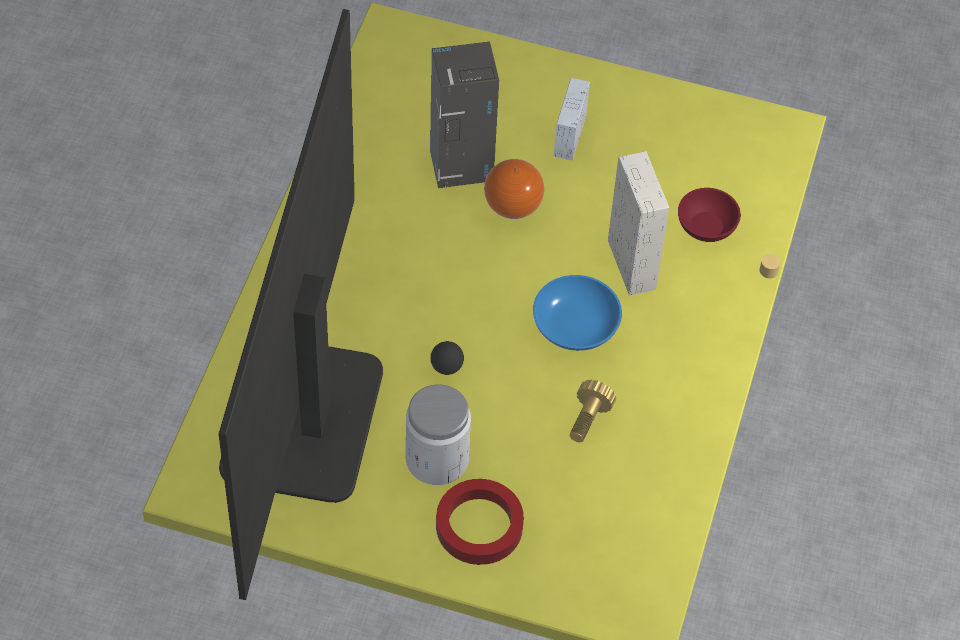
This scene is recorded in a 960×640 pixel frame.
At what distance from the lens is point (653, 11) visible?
4.22 m

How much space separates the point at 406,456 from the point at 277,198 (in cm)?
125.7

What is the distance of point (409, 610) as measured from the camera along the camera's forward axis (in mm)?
3508

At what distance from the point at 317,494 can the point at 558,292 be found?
428 millimetres

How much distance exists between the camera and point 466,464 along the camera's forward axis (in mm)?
2787

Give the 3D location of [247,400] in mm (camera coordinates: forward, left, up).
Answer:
(2397, 246, -85)

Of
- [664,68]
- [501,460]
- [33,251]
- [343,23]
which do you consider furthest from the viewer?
[664,68]

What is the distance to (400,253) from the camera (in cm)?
298.6

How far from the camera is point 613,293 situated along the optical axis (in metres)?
2.92

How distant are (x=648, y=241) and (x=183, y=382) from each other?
1.13 meters

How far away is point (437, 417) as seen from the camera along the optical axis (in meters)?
2.70

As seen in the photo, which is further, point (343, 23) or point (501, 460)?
point (501, 460)

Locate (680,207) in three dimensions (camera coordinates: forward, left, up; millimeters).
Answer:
(3003, -266, 149)

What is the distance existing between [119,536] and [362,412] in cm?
87.5

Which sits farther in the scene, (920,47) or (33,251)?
(920,47)

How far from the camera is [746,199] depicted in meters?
3.05

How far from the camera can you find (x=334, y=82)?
2616mm
